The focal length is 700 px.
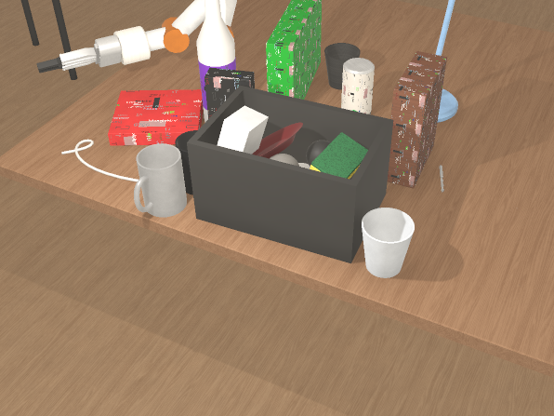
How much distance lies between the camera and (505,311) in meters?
1.111

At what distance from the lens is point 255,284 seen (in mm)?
2050

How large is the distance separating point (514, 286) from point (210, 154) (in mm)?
549

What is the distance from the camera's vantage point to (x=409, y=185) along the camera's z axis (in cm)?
134.7

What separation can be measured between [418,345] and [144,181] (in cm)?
97.0

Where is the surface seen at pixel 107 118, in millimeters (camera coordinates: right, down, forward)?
(-369, -195, 1549)

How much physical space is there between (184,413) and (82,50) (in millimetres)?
884

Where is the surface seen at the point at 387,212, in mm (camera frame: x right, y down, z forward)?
(184, 8, 1168)

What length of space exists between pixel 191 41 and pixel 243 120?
2.247 feet

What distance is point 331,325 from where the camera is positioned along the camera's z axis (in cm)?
192.9

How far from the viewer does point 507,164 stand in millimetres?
1400

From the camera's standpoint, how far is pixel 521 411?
1709 millimetres

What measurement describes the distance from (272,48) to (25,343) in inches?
42.05

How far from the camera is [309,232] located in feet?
3.918

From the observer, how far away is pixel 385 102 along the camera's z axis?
1.580m

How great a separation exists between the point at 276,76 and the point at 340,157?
0.334 metres

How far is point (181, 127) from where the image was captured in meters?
1.464

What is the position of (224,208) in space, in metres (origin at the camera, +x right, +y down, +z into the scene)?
(-0.092, 0.000, 1.245)
